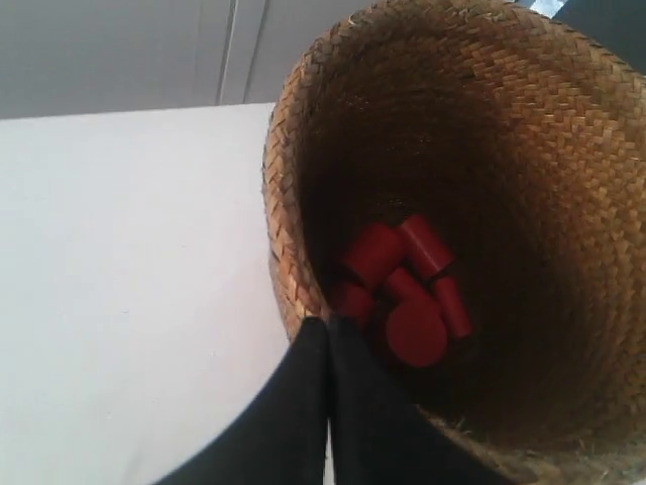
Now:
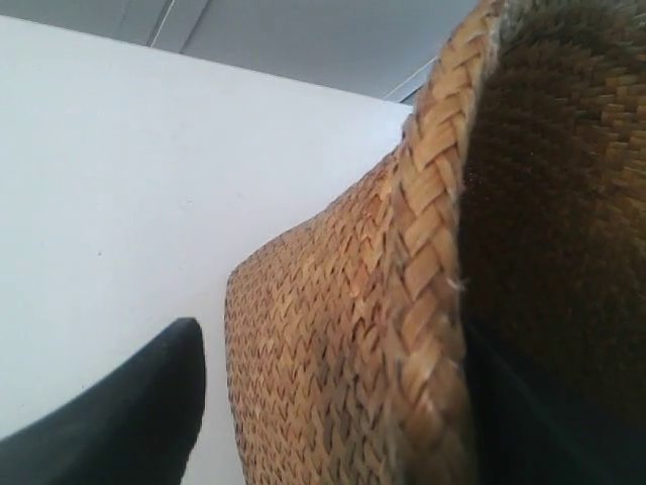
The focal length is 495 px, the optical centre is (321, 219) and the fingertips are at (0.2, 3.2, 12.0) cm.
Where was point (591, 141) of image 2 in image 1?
[480, 92]
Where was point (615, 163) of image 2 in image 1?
[504, 102]
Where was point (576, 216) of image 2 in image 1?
[502, 148]
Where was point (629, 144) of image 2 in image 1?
[505, 87]
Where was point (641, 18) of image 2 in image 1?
[451, 10]
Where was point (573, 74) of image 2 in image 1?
[434, 53]
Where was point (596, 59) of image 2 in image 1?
[442, 40]
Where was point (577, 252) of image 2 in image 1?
[513, 174]
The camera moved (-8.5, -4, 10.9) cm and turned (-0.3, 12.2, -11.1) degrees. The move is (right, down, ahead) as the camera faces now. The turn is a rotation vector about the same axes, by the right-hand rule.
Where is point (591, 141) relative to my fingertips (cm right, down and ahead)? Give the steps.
Match in image 1: (480, 92)
Lens distortion: small
With the camera's turn undone = (480, 92) rotated by (0.3, -12.2, 11.1) degrees = (391, 117)
Disparity in x = 391 − 591 = -200 px
Pixels from centre = 391 − 321 = 70 px
Depth = (focal length × move right − pixels from centre × move ahead) / disparity = (495 × (-8.5) − 70 × 10.9) / (-200) = (-4207.5 − 763) / (-200) = -4970.5 / (-200) = 24.9 cm
Right of the camera ≈ 13.4 cm
Down from the camera ≈ -3.9 cm
Offset = (right, down, depth) − fingertips = (13.4, -3.9, 24.9) − (0.2, 3.2, 12.0) = (13.2, -7.1, 12.9) cm
Between the fingers? no
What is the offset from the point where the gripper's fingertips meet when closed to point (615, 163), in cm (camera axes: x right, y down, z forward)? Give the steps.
Match in image 1: (504, 102)
Lens distortion: small
With the camera's turn undone = (504, 102) rotated by (0.3, -12.2, 11.1) degrees = (410, 132)
Disparity in x = 410 − 615 = -205 px
Pixels from centre = 410 − 321 = 89 px
Depth = (focal length × move right − pixels from centre × move ahead) / disparity = (495 × (-8.5) − 89 × 10.9) / (-205) = (-4207.5 − 970.1) / (-205) = -5177.6 / (-205) = 25.3 cm
Right of the camera ≈ 14.8 cm
Down from the camera ≈ -2.9 cm
Offset = (right, down, depth) − fingertips = (14.8, -2.9, 25.3) − (0.2, 3.2, 12.0) = (14.6, -6.1, 13.3) cm
Between the fingers? no
